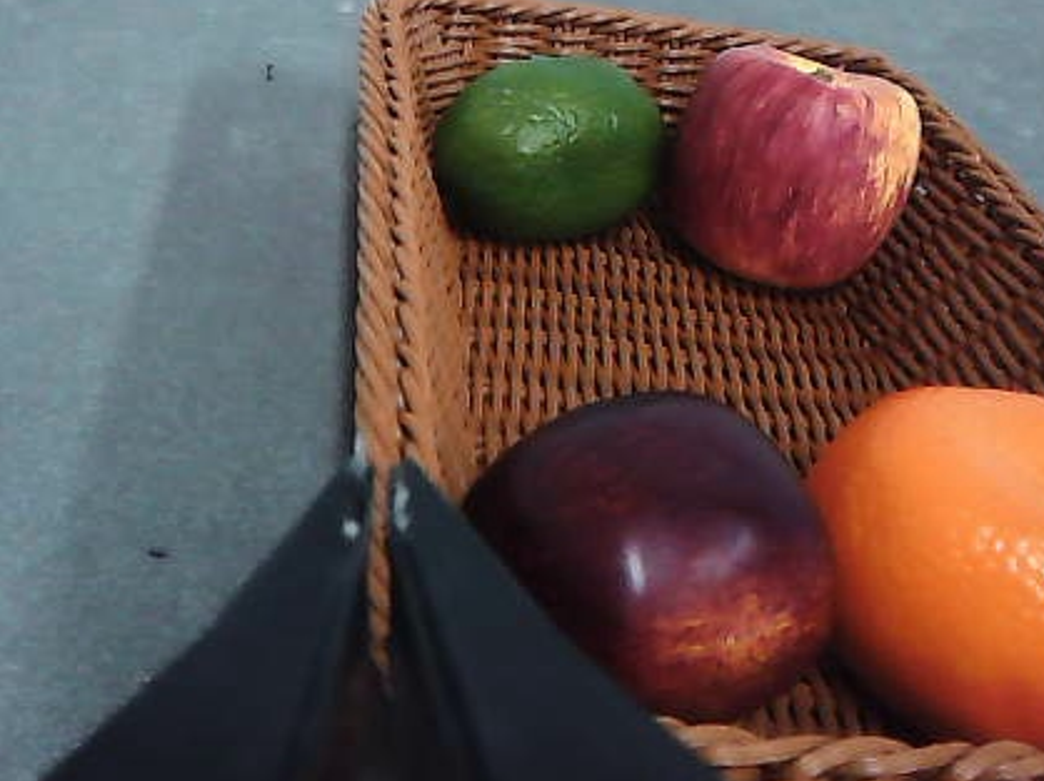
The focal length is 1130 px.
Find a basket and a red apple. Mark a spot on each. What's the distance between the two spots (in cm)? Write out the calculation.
Basket: pixel (488, 338), depth ≈ 32.2 cm
Red apple: pixel (797, 150), depth ≈ 32.7 cm
Offset in the image plane ≈ 10.4 cm
Depth offset = 32.7 − 32.2 = 0.5 cm
Straight-line distance = √(offset in the image plane² + depth offset²) = √(10.4² + 0.5²) = 10.4 cm
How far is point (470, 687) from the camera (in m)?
0.082
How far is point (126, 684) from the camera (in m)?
0.228
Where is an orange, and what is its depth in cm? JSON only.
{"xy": [987, 512], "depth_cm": 21.1}
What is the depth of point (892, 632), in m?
0.213
